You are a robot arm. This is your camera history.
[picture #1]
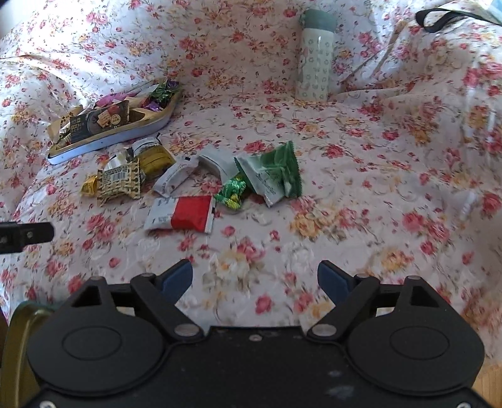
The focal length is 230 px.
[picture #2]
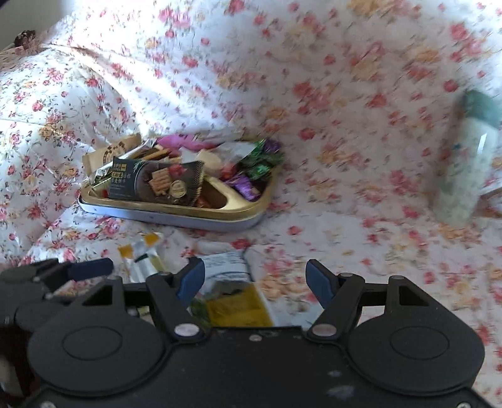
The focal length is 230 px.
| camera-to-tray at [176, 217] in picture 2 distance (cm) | 25 |
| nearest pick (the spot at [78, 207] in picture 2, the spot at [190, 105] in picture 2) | spot at [78, 207] in picture 2 |
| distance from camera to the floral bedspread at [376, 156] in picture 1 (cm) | 28 |
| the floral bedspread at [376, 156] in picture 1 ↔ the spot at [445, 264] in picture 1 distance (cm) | 17 |
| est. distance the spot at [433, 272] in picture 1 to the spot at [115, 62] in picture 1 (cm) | 68 |
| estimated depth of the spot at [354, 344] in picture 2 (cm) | 5 |
